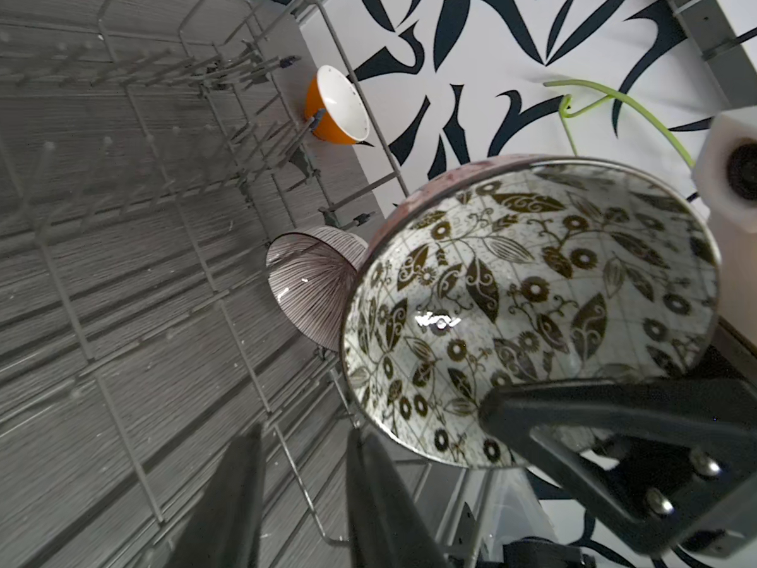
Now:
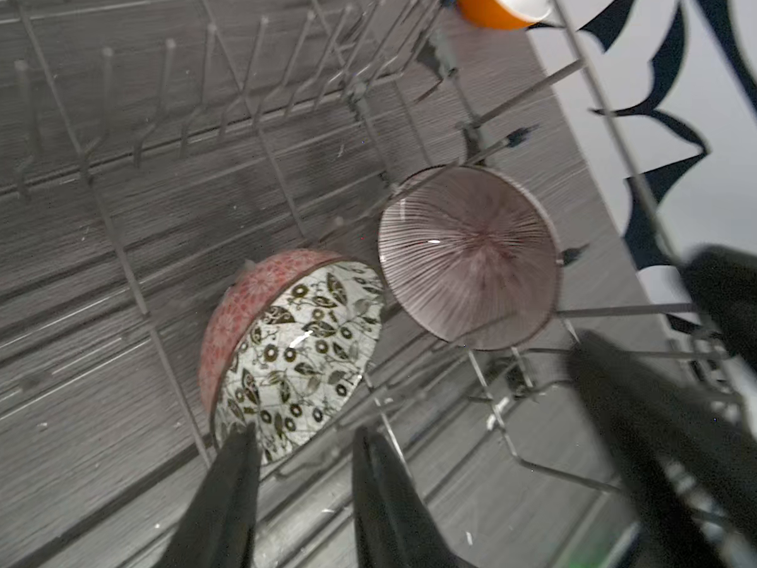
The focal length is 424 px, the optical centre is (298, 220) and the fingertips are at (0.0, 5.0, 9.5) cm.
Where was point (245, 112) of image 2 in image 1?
[174, 189]
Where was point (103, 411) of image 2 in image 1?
[32, 463]
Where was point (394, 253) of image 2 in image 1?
[288, 289]
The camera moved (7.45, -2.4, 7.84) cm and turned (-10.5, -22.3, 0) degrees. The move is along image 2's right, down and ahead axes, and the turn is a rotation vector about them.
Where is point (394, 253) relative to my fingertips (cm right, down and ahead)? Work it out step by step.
Match in image 1: (288, 289)
Lens distortion: small
Corrected for the turn = (288, 289) rotated by (10.5, 22.3, 0) degrees = (460, 212)
Parallax in x = 460 - 394 = 66 px
Pixels from centre = 460 - 298 = 162 px
Depth = (focal length × move right - pixels from centre × move ahead) / parallax = (424 × 7.45 - 162 × 7.84) / 66 = (3158.8 - 1270.08) / 66 = 1888.72 / 66 = 28.6 cm
Right of the camera = (x - centre x) × depth / focal length = (394 - 298) × 28.6 / 424 = 6.5 cm
Down from the camera = (y - centre y) × depth / focal length = (253 - 220) × 28.6 / 424 = 2.2 cm
From the fingertips = (right, down, depth) - fingertips = (6.5, 2.2, 28.6) - (0.0, 5.0, 9.5) = (6.5, -2.8, 19.1) cm
Would closing now pinch that exact spot? no
